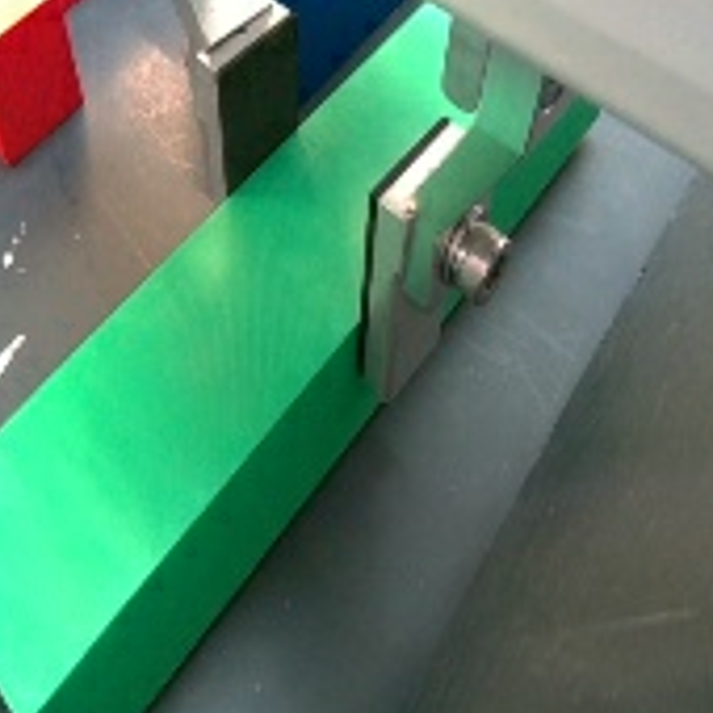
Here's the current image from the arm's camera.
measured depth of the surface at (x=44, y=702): 0.10 m
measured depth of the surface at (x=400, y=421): 0.17 m
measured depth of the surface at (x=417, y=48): 0.18 m
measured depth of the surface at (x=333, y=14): 0.21 m
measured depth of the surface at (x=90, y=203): 0.19 m
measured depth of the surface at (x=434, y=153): 0.12 m
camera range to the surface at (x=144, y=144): 0.20 m
